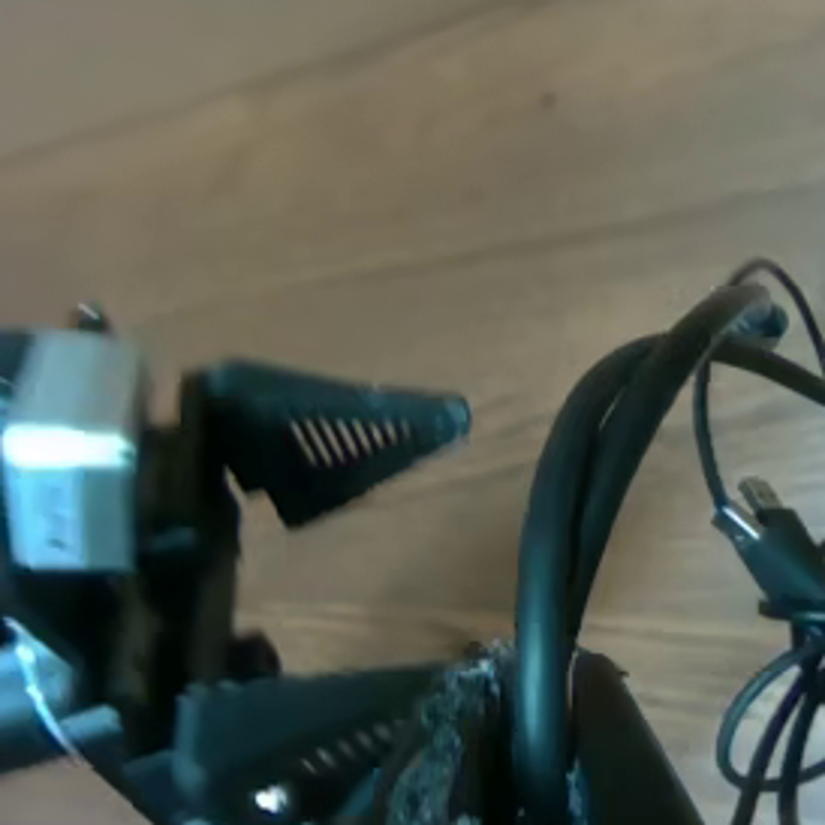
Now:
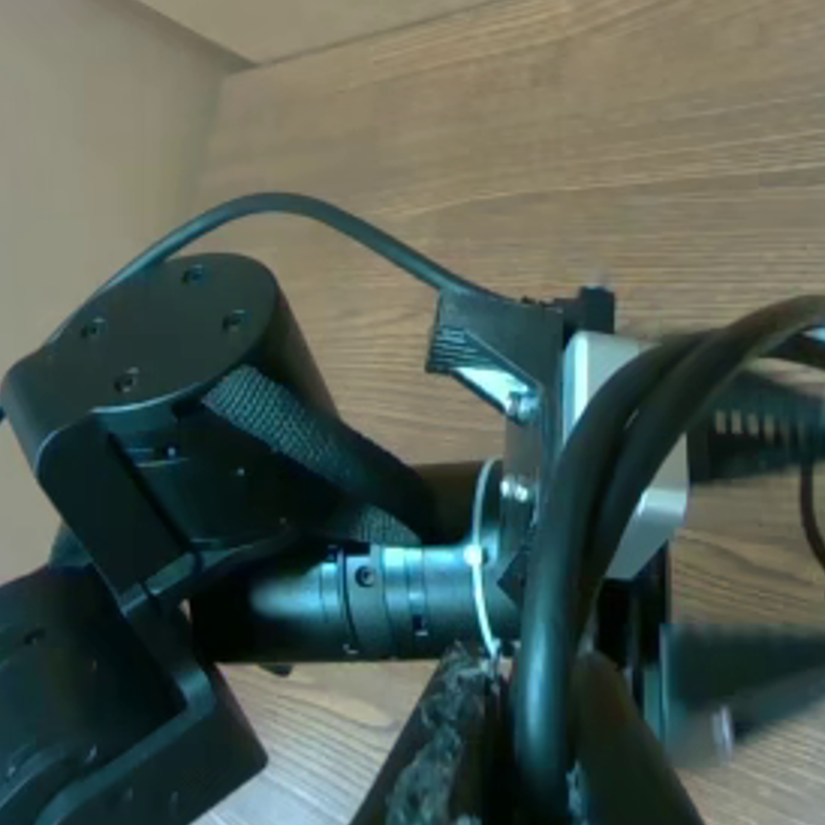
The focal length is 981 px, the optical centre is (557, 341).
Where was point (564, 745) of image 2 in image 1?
on the gripper
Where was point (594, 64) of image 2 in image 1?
[267, 165]
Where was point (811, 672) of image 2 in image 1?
hidden
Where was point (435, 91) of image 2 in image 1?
[108, 203]
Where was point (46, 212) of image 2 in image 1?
out of view
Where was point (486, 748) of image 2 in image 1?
on the gripper
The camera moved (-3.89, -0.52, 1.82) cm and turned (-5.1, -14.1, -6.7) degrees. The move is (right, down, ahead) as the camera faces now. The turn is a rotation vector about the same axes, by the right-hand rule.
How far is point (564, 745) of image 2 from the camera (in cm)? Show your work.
In image 1: it moves with the camera, so can't triangulate
Estimated depth ~ 7.5 cm
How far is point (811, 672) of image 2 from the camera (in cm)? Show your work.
In image 1: hidden, so can't triangulate
Estimated depth ~ 23.2 cm
